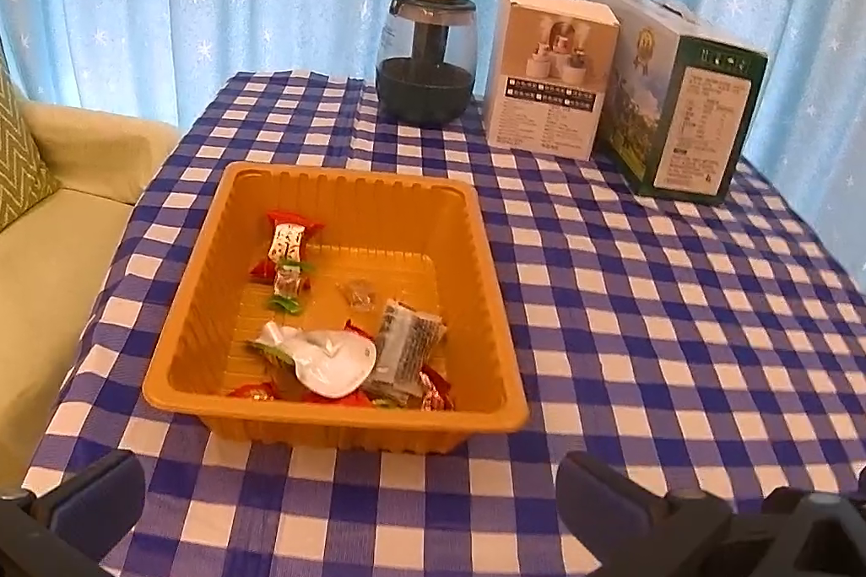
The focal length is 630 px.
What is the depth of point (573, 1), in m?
0.675
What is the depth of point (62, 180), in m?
1.239
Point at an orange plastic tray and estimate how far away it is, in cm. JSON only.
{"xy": [412, 235], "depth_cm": 55.1}
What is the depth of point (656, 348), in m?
0.486
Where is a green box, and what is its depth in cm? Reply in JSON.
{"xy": [684, 87], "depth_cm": 59.0}
